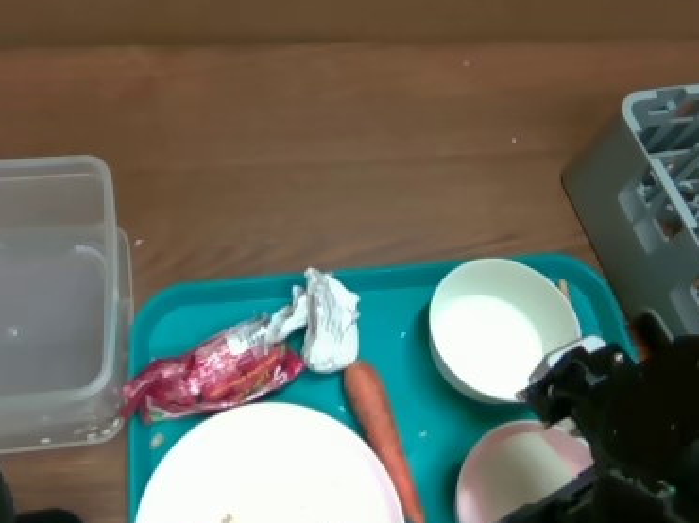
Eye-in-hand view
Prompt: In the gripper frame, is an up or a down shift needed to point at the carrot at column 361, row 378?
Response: down

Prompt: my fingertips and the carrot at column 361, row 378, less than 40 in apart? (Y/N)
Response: Y.

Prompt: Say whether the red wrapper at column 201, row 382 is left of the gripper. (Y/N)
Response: Y.

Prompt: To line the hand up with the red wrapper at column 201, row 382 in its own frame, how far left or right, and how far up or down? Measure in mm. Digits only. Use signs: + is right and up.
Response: [-76, -205]

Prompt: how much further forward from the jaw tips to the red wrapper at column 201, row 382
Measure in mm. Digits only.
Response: 309

